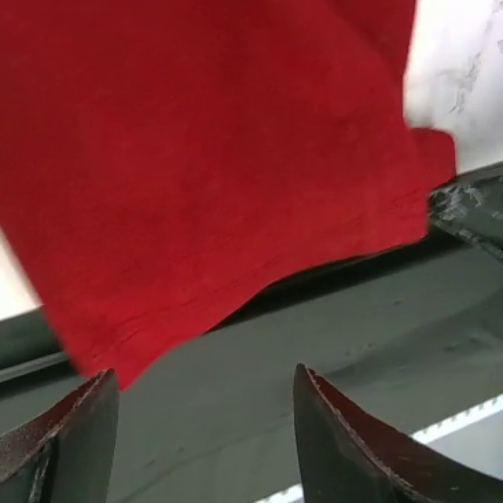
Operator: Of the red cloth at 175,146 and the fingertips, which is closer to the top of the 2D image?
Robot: the red cloth at 175,146
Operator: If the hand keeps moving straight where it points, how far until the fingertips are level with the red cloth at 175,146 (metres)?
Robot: 0.084
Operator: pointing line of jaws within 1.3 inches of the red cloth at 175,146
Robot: yes
